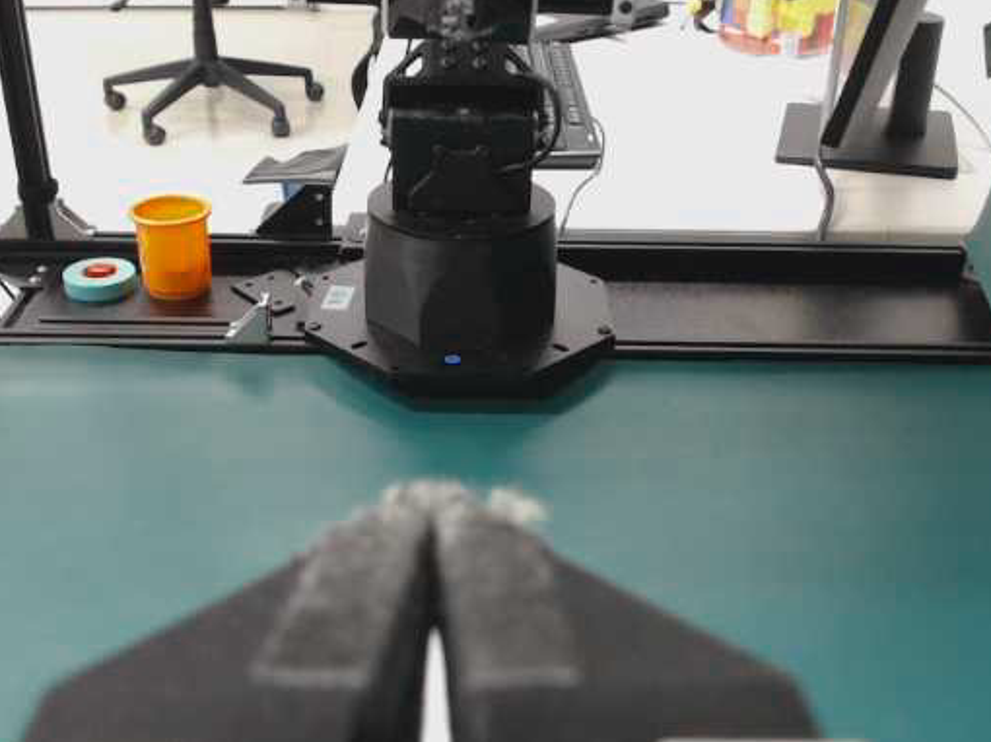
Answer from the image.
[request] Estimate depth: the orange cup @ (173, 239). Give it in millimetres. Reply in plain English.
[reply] The distance from the camera to the orange cup @ (173, 239) is 873 millimetres.
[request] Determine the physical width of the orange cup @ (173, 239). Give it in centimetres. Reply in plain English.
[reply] For the orange cup @ (173, 239), the width is 4.8 centimetres.
